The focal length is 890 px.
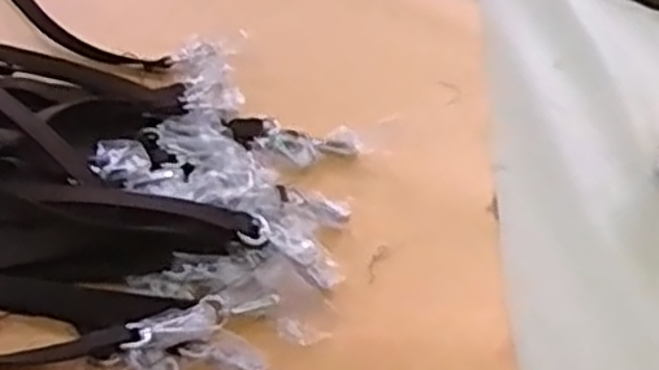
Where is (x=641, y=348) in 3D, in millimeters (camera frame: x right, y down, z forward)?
(211, 112, 636)

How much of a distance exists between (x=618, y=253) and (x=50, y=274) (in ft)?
1.357

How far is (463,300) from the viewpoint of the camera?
62.6cm

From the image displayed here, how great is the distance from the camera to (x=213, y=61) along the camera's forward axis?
0.744 meters

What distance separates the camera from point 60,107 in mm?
644

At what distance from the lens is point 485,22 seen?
829mm

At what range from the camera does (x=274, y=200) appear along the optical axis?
631mm

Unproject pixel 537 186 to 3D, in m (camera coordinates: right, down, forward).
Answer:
(0.162, 0.001, 0.722)

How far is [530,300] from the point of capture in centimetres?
64.8

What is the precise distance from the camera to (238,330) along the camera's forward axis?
56.4 centimetres

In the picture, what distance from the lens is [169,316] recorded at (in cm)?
54.9

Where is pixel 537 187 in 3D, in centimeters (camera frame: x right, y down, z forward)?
(16.2, 0.2, 72.1)

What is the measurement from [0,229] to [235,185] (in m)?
0.162

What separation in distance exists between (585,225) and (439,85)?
6.72 inches

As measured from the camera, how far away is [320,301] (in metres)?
0.595
